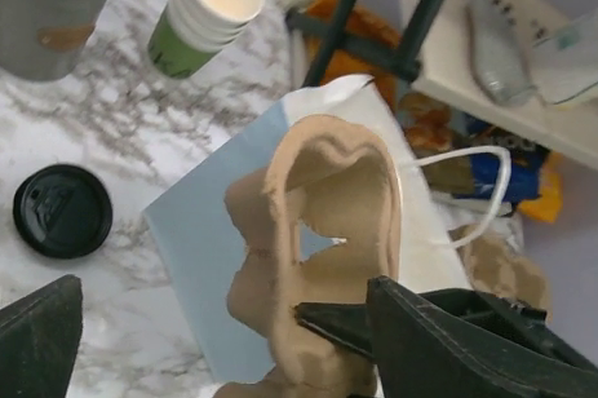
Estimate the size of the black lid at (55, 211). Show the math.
True size ≈ 9.3 cm
Edges: (13, 211), (111, 211)
Size in pixels = 111 - 13 = 98 px
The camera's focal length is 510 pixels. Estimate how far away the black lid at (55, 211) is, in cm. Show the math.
Distance from the camera = focal length * true size / size in pixels = 510 * 9.3 / 98 = 48.4 cm
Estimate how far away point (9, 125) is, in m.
0.517
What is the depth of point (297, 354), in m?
0.196
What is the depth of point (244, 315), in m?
0.198
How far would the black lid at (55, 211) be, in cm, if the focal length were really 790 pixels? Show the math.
Distance from the camera = focal length * true size / size in pixels = 790 * 9.3 / 98 = 75.0 cm
